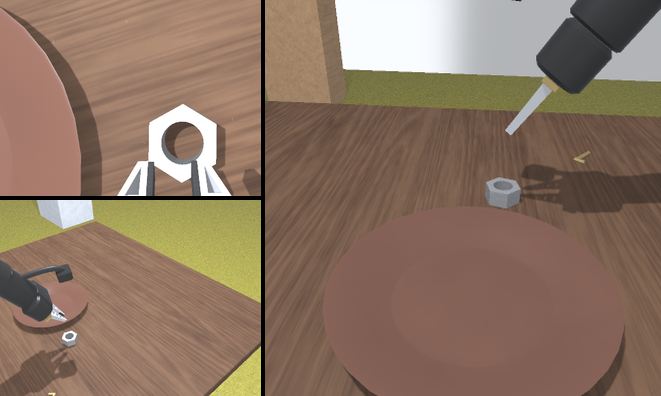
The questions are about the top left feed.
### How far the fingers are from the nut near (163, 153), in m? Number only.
0.073

